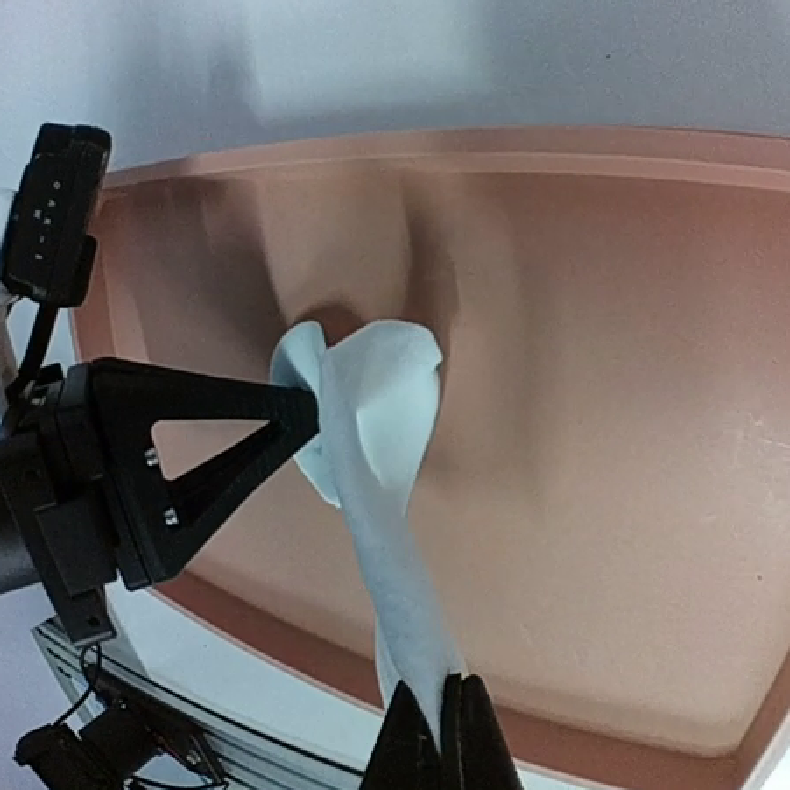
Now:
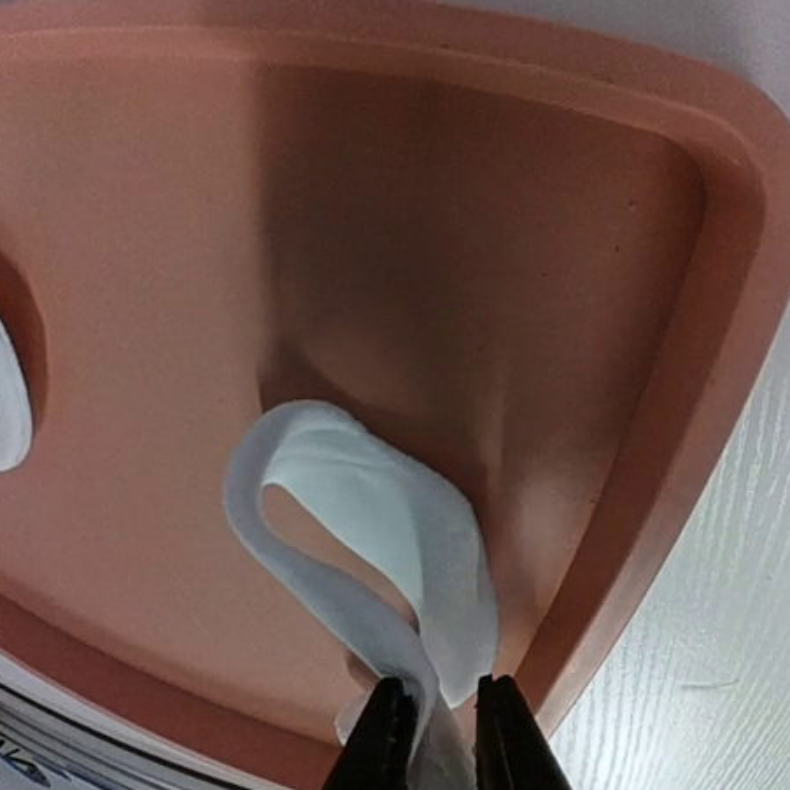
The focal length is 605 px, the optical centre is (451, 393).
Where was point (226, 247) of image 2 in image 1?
[563, 291]
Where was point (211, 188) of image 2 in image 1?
[549, 249]
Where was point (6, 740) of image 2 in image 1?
[234, 783]
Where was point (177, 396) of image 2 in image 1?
[517, 409]
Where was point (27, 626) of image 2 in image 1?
[317, 643]
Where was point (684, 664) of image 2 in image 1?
out of view
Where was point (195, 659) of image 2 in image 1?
[491, 654]
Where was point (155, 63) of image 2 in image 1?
[496, 163]
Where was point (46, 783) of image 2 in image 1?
out of view
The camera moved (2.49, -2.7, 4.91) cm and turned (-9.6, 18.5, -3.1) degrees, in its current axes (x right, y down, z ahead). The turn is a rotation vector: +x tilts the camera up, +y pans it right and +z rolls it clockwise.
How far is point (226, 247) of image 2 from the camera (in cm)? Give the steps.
Same point in image 1: (563, 291)
Lens distortion: too large to triangulate
Estimated depth ≈ 11.2 cm
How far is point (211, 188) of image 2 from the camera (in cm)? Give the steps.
Same point in image 1: (549, 249)
Lens distortion: too large to triangulate
Estimated depth ≈ 10.7 cm
